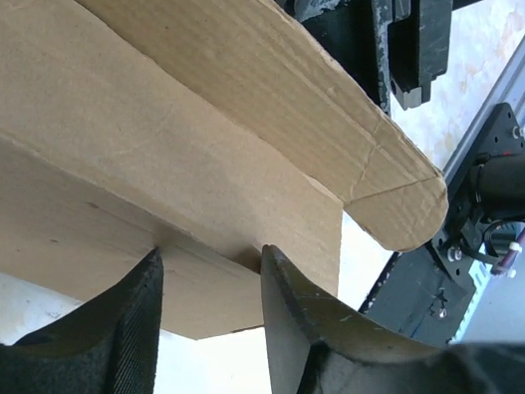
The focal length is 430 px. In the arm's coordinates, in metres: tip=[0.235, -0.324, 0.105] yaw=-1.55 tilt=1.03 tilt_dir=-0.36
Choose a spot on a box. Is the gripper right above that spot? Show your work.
Box: pixel (65, 115)
Where the gripper would land: (214, 256)
Gap right in the image ≈ -0.054 m
Gap up in the image ≈ 0.038 m
Image right, in the arm's axes = (cos(yaw), sin(yaw)) = (cos(-1.55), sin(-1.55)) = (0.021, -1.000)
Image up, in the arm's axes = (-sin(yaw), cos(yaw)) = (1.000, 0.021)
Move = gap right × image right + gap up × image up = -0.054 × (0.021, -1.000) + 0.038 × (1.000, 0.021) = (0.037, 0.055) m
Target = tip + move = (0.235, -0.324) + (0.037, 0.055) = (0.272, -0.269) m
Length of the move = √(0.037² + 0.055²) = 0.066 m
Lined up (within 0.02 m)? 0.066 ≥ 0.02, so no
